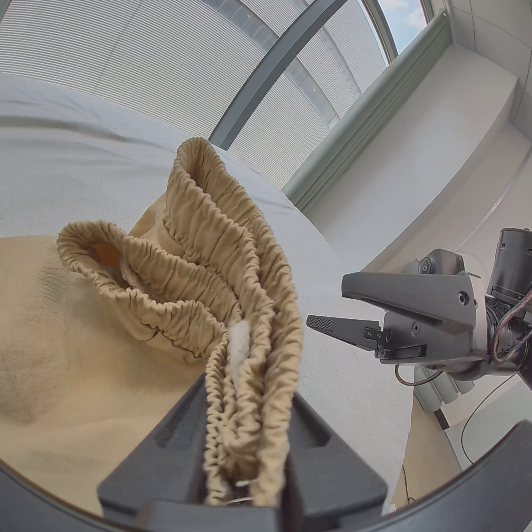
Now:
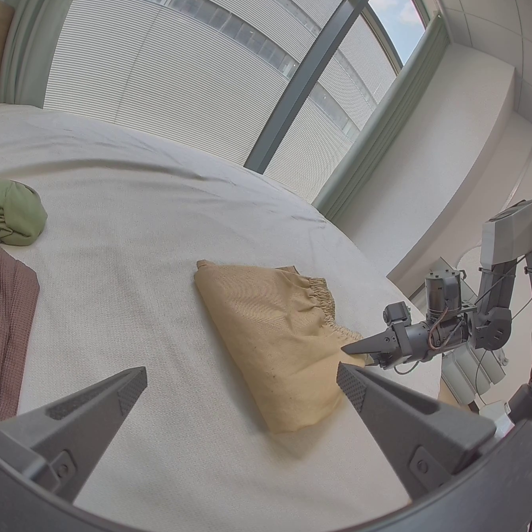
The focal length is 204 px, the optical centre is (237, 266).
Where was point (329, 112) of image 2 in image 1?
[307, 93]
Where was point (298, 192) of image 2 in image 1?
[267, 177]
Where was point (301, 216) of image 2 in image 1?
[259, 198]
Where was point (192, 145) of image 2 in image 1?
[145, 113]
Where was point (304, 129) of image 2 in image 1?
[278, 106]
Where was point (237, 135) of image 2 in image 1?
[201, 106]
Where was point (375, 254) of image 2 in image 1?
[346, 251]
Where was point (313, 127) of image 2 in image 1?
[289, 106]
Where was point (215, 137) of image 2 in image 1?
[174, 106]
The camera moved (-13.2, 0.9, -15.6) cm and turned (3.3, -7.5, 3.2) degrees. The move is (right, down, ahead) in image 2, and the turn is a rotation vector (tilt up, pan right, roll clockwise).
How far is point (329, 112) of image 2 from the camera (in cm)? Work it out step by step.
In image 1: (307, 93)
Lens distortion: too large to triangulate
Depth by eye: about 123.1 cm
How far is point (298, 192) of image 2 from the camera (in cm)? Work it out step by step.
In image 1: (267, 177)
Lens distortion: too large to triangulate
Depth by eye: about 167.9 cm
